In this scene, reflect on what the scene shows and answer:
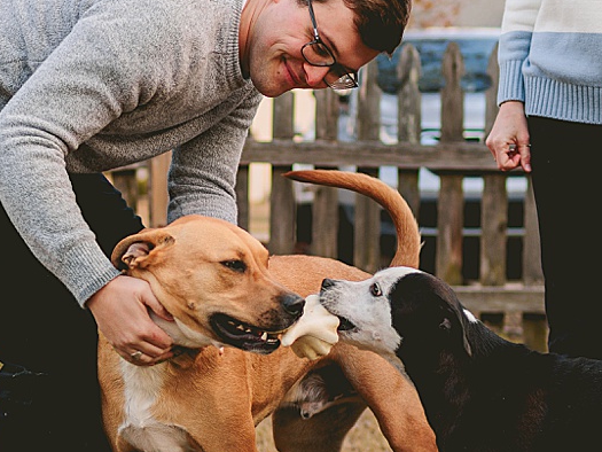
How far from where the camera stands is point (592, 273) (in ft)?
10.6

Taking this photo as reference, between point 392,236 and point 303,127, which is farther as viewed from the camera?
point 303,127

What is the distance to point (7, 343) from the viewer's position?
2955 mm

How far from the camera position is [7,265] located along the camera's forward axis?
9.49 feet

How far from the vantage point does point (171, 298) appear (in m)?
2.61

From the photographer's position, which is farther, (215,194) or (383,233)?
(383,233)

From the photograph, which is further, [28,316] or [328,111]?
[328,111]

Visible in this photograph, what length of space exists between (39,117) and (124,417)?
86cm

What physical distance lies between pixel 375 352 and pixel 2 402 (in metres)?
1.02

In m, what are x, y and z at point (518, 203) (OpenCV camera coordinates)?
(1.45, -0.15, 7.33)

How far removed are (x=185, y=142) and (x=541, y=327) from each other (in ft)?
13.9

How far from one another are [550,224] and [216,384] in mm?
1138

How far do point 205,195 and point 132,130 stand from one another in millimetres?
402

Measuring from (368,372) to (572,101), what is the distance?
0.96m

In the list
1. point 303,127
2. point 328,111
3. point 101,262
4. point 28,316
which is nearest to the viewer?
point 101,262

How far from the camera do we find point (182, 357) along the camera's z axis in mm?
2764

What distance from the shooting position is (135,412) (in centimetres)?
284

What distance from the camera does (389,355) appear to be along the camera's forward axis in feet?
9.16

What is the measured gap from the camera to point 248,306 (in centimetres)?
261

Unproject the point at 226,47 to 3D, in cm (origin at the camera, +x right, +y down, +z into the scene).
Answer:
(-19, -45, 274)

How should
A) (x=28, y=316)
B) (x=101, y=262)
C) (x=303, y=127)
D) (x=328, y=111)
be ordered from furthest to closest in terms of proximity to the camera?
(x=303, y=127)
(x=328, y=111)
(x=28, y=316)
(x=101, y=262)

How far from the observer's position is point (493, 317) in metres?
7.20

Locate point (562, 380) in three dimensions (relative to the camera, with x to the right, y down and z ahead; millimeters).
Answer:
(623, 367, 2636)
